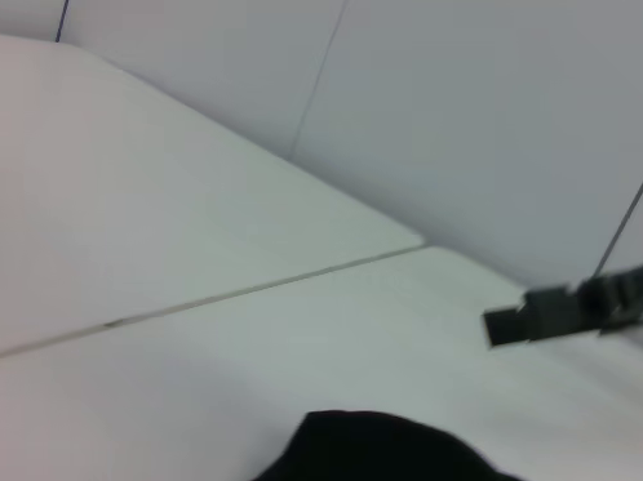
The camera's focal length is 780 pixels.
the spot at pixel 323,325 distance to camera	55.9cm
the spot at pixel 124,480 depth (from camera)	34.2cm
the spot at pixel 323,325 distance from the spot at pixel 501,75	41.1cm
the spot at pixel 51,106 distance from lens	80.3cm
the spot at pixel 236,445 depth value	39.3cm
the spot at pixel 406,221 depth from viewpoint	90.7cm
camera range to the spot at pixel 501,75	83.9cm
camera depth of the spot at pixel 205,178	77.6cm
